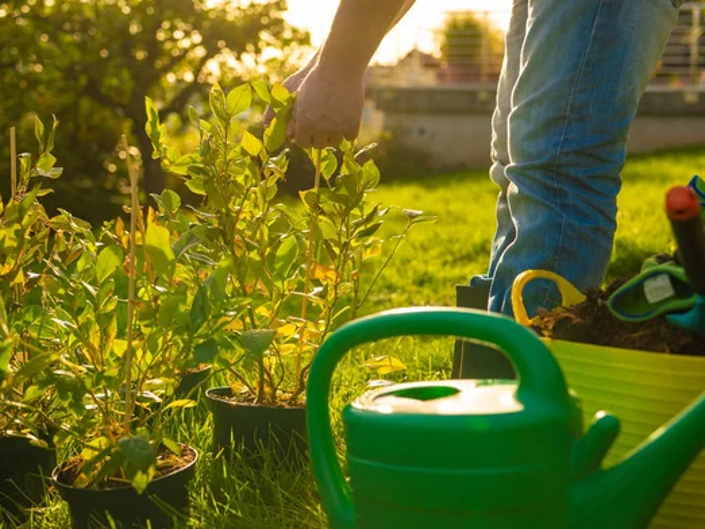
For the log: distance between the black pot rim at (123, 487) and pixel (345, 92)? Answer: ~0.59 m
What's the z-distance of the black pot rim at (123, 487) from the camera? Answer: ~1.77 m
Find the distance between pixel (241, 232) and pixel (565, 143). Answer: ~0.46 m
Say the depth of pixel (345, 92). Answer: ~1.96 m
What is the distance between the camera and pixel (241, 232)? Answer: ~2.07 m
